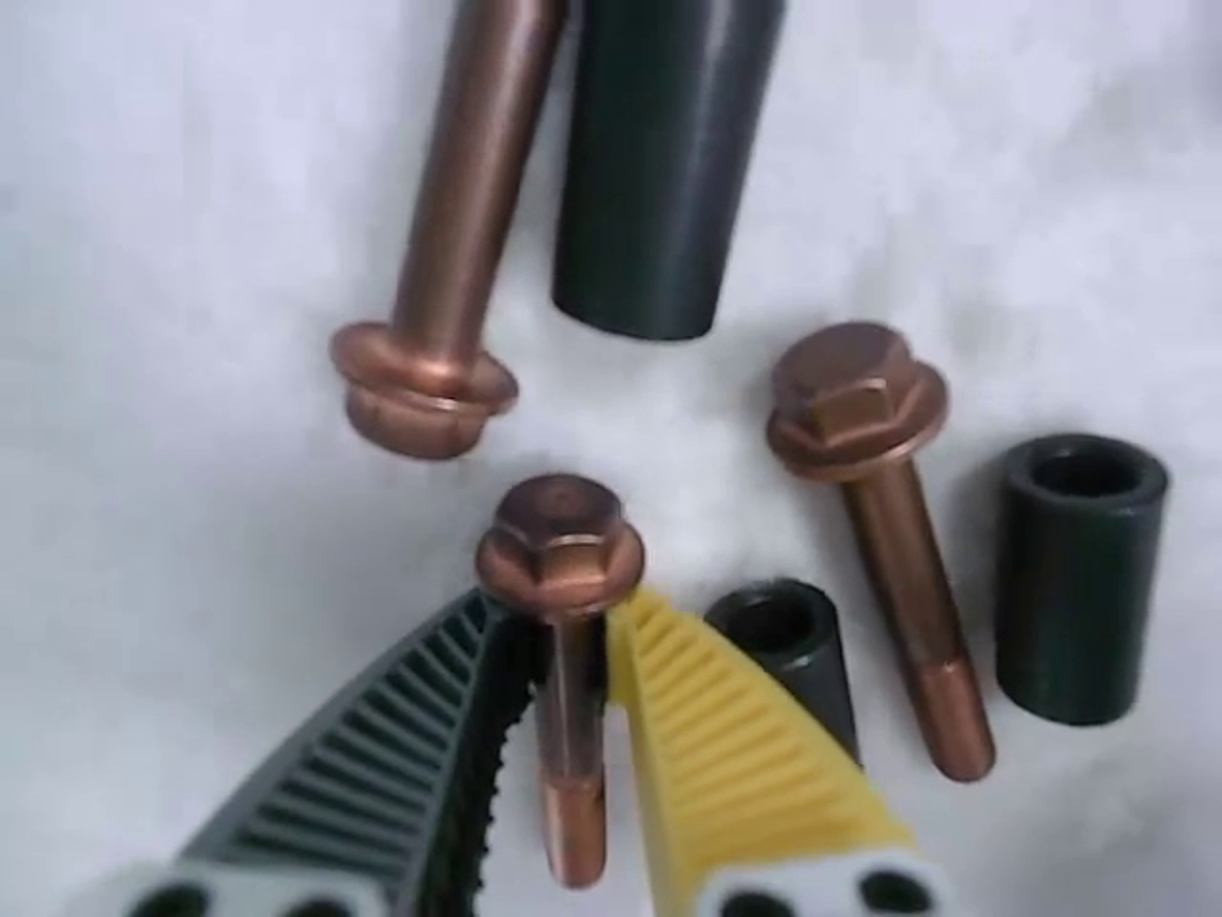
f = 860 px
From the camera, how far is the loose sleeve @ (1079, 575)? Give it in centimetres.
10.6
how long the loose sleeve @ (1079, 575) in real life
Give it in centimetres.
3.9
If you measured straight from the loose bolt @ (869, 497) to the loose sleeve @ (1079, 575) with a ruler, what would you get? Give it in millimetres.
27
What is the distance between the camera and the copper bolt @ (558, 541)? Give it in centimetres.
10.2
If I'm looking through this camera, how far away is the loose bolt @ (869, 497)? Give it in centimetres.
10.7
